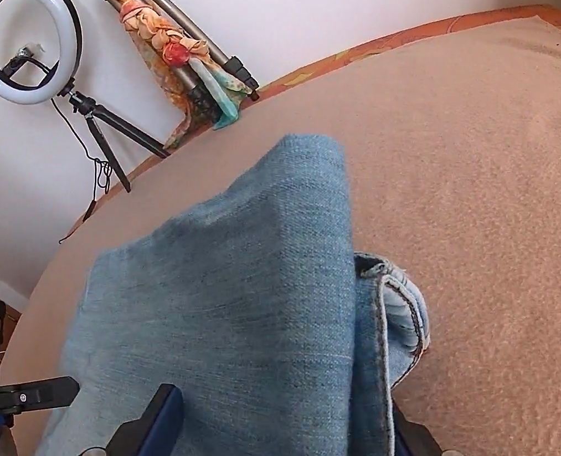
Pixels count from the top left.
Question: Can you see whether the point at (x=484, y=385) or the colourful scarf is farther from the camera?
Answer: The colourful scarf.

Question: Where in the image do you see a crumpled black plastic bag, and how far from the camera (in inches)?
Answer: Not in the image.

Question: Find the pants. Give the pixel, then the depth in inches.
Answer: (x=243, y=337), 4 inches

